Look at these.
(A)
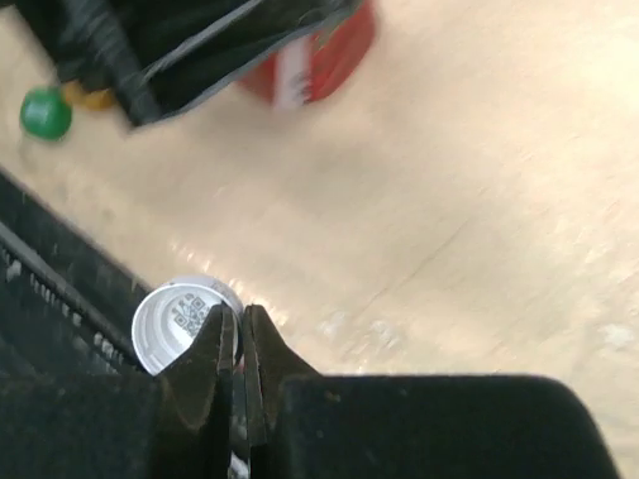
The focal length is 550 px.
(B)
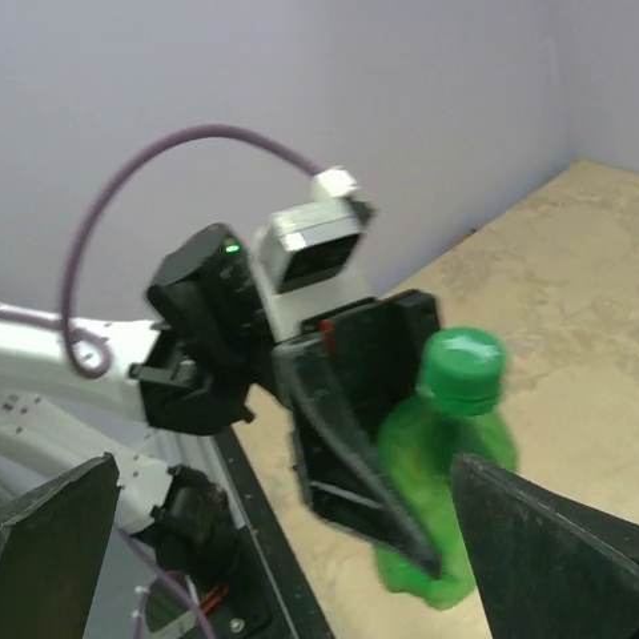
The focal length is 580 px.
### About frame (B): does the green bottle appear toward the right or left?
right

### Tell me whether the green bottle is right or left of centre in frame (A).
left

